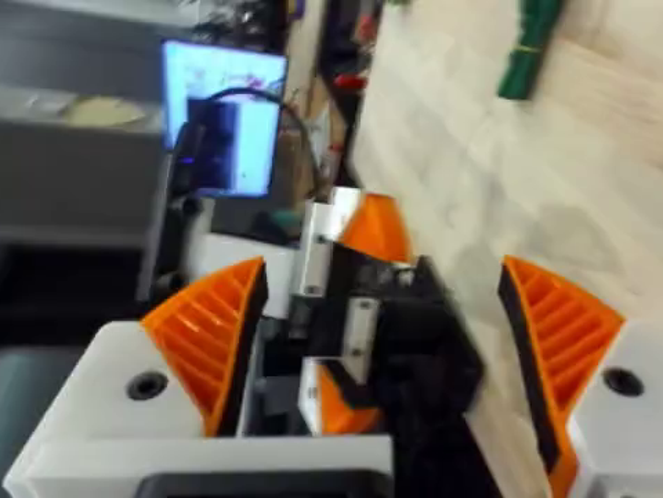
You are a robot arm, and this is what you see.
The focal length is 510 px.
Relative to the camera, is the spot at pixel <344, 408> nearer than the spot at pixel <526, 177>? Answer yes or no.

Yes

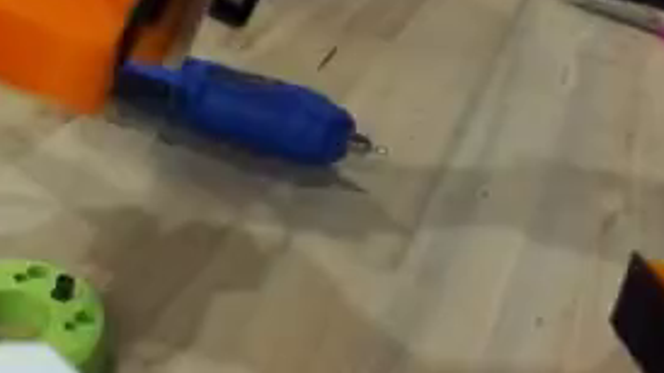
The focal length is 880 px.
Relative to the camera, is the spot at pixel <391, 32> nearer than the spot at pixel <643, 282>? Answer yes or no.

No

